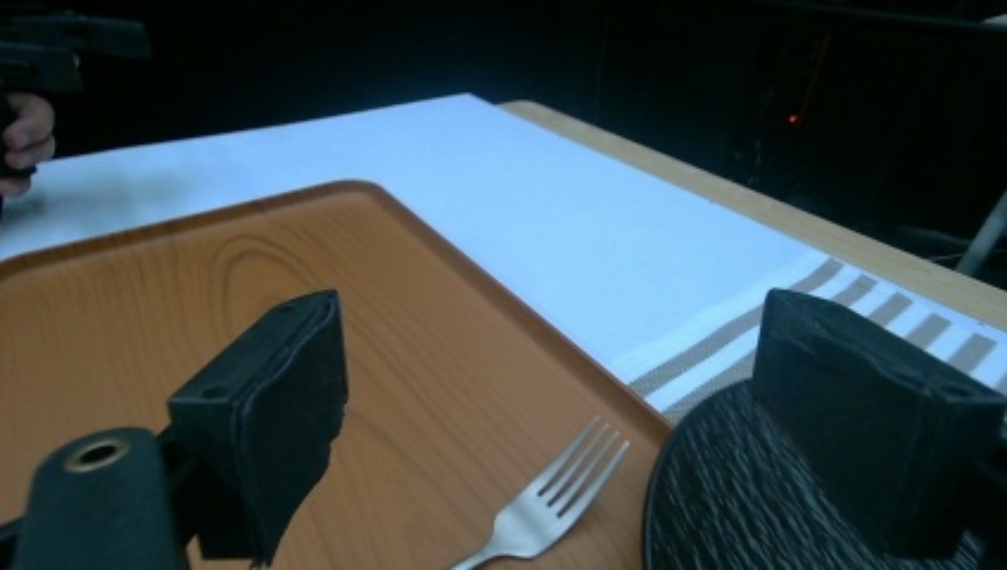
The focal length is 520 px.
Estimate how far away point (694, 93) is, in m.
1.56
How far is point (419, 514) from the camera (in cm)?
20.7
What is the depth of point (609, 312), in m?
0.32
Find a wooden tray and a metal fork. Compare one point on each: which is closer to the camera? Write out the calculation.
Wooden tray: pixel (476, 390), depth ≈ 26.3 cm
Metal fork: pixel (542, 511), depth ≈ 20.6 cm
Depths: 20.6 < 26.3
Closer to the camera: metal fork
